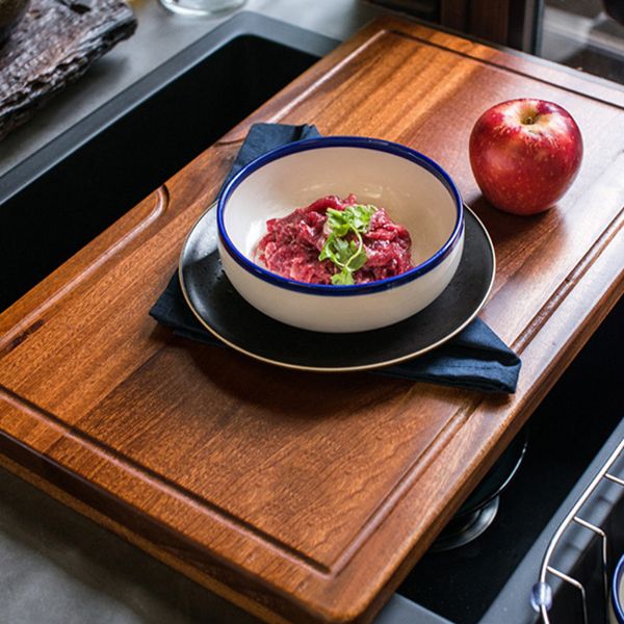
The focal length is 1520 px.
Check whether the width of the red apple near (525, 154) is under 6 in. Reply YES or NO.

YES

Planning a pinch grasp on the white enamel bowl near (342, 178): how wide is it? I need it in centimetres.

roughly 16.5 cm

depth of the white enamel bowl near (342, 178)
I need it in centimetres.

That's 106.0 cm.

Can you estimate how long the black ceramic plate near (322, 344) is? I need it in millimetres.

It's about 186 mm long.

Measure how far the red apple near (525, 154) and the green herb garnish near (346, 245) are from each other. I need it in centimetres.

Looks like 15.2 cm.

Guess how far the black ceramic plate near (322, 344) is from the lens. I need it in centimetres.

Maybe 96.3 cm.

